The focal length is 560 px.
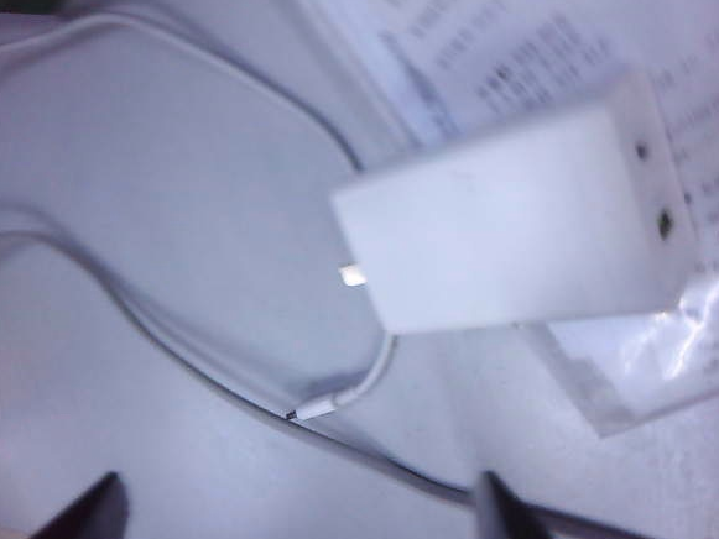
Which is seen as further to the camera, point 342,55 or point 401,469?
point 401,469

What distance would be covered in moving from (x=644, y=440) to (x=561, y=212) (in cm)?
9.0

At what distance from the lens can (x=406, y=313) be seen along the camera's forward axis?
13.2 cm

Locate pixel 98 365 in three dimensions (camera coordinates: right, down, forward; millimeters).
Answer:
(-131, 48, 284)

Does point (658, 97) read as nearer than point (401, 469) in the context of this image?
Yes

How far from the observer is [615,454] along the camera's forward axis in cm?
16.7

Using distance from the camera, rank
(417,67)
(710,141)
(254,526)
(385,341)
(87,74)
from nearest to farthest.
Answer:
(710,141)
(417,67)
(385,341)
(87,74)
(254,526)

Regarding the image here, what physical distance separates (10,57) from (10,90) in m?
0.01

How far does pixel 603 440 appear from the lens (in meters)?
0.17

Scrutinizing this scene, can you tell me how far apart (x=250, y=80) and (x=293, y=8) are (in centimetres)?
2.6

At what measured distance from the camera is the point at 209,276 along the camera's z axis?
0.22 m

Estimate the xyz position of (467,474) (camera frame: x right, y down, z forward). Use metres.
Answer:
(0.037, 0.071, 0.198)

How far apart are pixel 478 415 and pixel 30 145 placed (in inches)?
8.59

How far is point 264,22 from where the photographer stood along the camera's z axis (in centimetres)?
16.7

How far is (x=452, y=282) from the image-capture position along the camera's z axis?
12.3 cm

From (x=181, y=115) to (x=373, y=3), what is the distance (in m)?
0.08

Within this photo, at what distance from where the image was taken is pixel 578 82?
0.13 m

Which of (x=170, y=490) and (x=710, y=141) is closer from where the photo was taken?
(x=710, y=141)

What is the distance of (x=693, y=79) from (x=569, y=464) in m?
0.12

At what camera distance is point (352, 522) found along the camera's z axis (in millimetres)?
234

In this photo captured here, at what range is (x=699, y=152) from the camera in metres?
0.12

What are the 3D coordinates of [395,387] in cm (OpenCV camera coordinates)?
(1.3, 4.2, 19.9)

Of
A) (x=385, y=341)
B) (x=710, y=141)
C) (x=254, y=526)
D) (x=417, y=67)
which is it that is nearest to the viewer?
(x=710, y=141)
